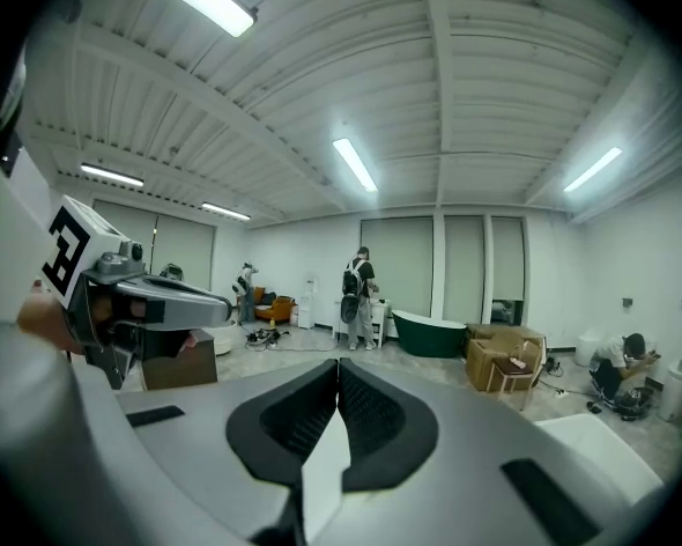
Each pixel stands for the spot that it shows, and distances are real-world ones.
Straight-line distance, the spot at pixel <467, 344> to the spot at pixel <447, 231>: 6.8 feet.
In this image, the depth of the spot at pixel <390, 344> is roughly 10.1 feet.
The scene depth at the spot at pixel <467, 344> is 7.5 feet.
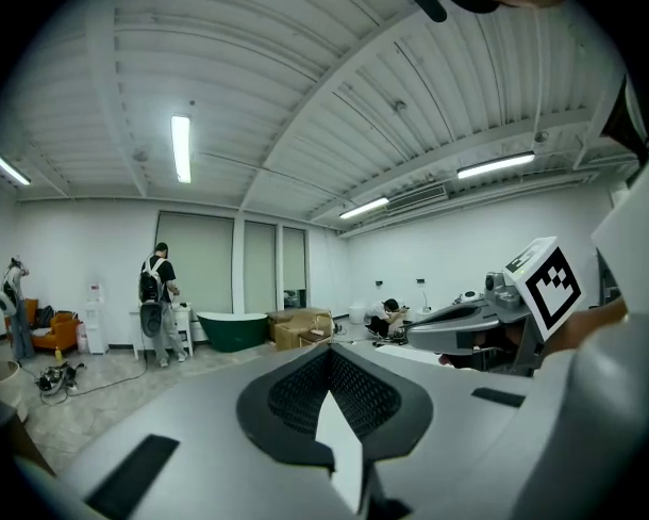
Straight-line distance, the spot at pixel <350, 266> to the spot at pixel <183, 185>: 15.1 feet.
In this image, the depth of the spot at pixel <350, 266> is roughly 16.2 feet.
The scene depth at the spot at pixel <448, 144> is 5.2 feet.
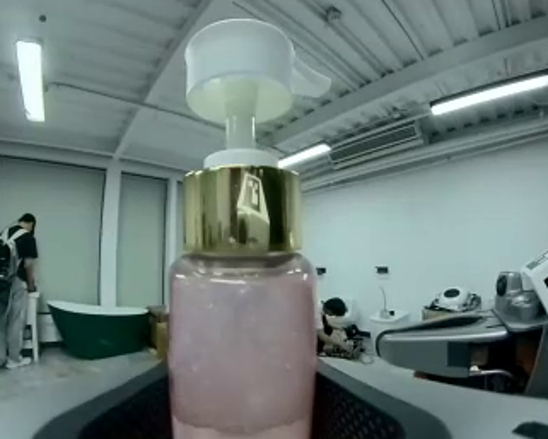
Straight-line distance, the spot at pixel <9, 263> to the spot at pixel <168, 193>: 8.3 feet.
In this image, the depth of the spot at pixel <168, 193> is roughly 12.8 feet.
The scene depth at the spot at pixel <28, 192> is 8.2 feet.
